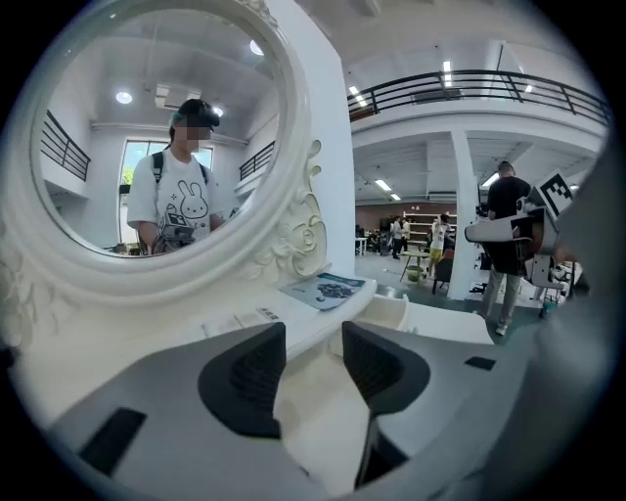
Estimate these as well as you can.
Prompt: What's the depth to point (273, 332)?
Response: 90 millimetres

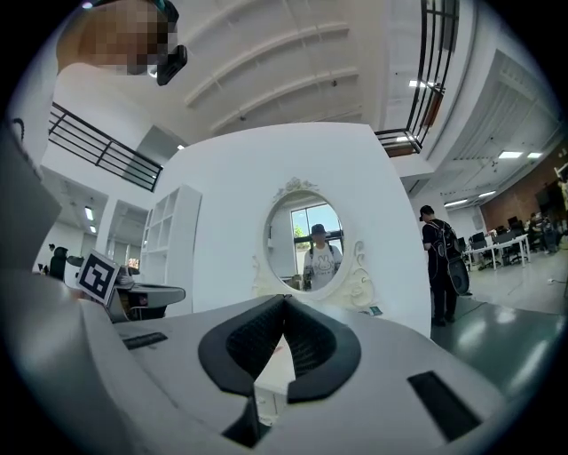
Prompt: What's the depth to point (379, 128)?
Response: 3143 millimetres

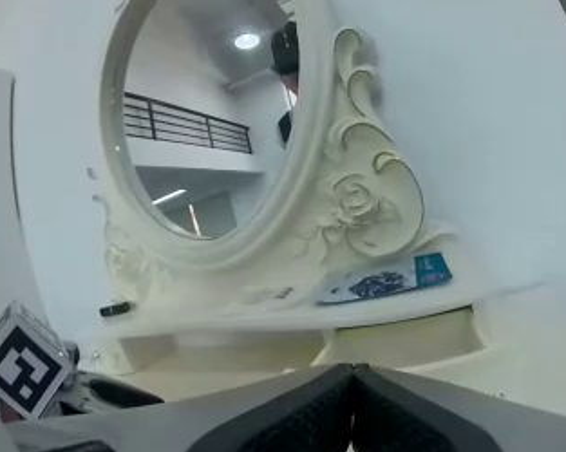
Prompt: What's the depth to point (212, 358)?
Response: 436 millimetres

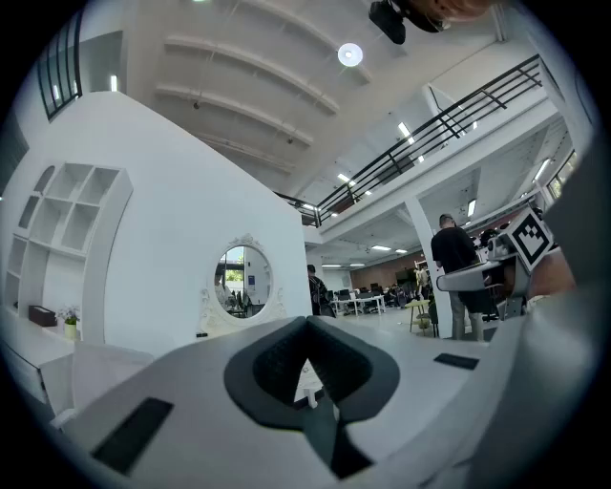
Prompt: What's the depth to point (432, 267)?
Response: 1781 millimetres

